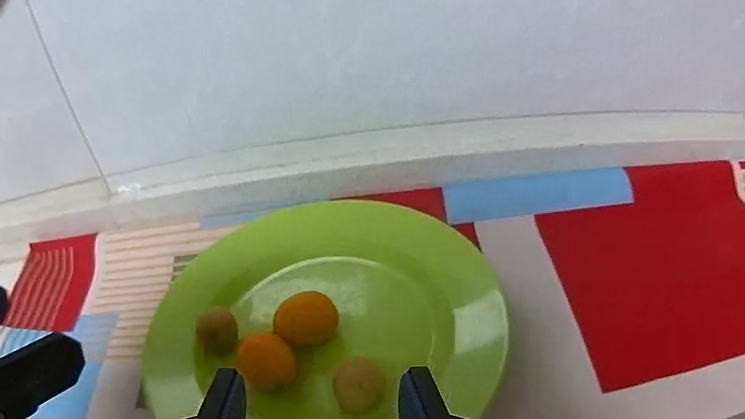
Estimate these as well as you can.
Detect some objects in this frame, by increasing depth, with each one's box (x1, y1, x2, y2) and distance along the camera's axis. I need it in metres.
brown round fruit: [332, 357, 386, 415], 0.233 m
orange fruit: [236, 333, 297, 391], 0.248 m
orange fruit: [273, 291, 339, 347], 0.265 m
brown round fruit: [196, 307, 239, 354], 0.281 m

